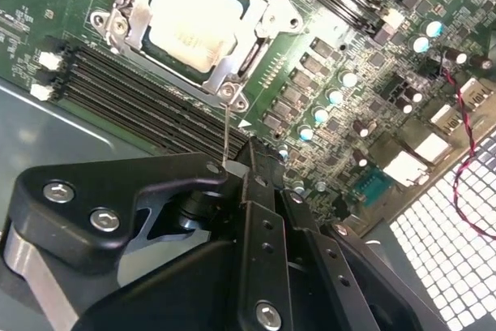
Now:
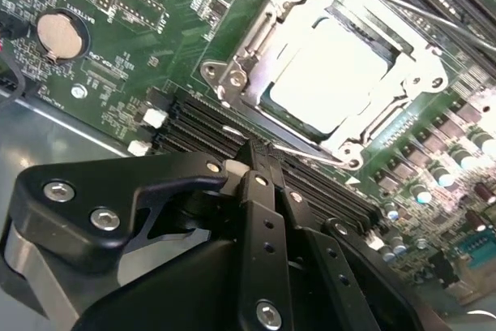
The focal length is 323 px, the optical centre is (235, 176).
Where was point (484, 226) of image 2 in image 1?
[365, 161]
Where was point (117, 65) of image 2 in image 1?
[18, 18]
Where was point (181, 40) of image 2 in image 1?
out of view
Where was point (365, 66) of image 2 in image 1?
[224, 7]
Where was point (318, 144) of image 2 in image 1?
[201, 86]
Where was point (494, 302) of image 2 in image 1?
[381, 230]
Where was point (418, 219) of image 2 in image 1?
[312, 161]
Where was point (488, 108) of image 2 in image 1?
[344, 46]
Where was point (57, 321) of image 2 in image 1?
on the gripper
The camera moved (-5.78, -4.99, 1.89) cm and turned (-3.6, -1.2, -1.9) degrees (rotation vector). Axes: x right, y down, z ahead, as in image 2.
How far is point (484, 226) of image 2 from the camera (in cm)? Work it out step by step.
Match in image 1: (365, 161)
Lens distortion: small
Without the rotation = (365, 161) rotated by (3.6, 1.2, 1.9) degrees = (374, 145)
Disparity in x = 374 − 484 = -110 px
Pixels from centre = 374 − 235 = 139 px
Depth = (focal length × move right − pixels from centre × move ahead) ÷ disparity = (323 × (-5.78) − 139 × 1.89) ÷ (-110) = (-1866.94 − 262.71) ÷ (-110) = -2129.65 ÷ (-110) = 19.4 cm
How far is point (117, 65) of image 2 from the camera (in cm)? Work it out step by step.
Match in image 1: (18, 18)
Lens distortion: small
Without the rotation = (18, 18) rotated by (3.6, 1.2, 1.9) degrees = (26, -13)
Disparity in x = 26 − 117 = -91 px
Pixels from centre = 26 − 235 = -209 px
Depth = (focal length × move right − pixels from centre × move ahead) ÷ disparity = (323 × (-5.78) − (-209) × 1.89) ÷ (-91) = (-1866.94 − (-395.01)) ÷ (-91) = -1471.93 ÷ (-91) = 16.2 cm
